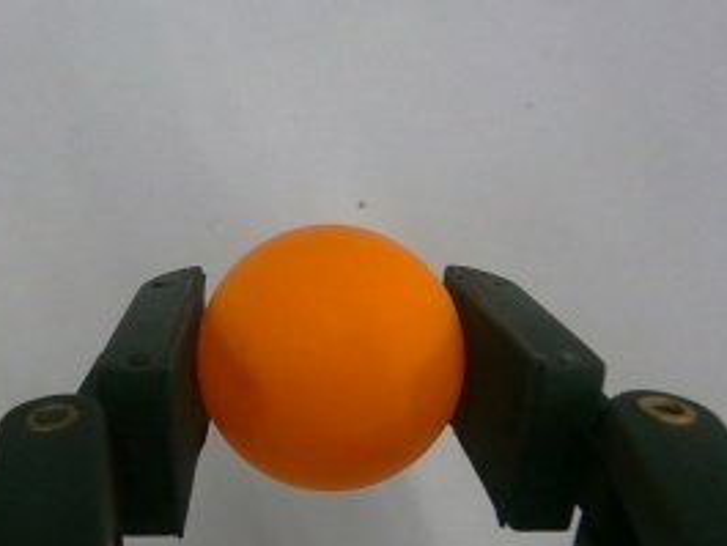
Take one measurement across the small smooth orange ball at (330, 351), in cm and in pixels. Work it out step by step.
Actual span ≈ 4.3 cm
Edge pixels: (330, 226), (330, 489)
Apparent span = 489 - 226 = 263 px
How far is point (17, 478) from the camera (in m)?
0.06
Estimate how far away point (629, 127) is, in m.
0.18
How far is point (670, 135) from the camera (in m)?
0.17
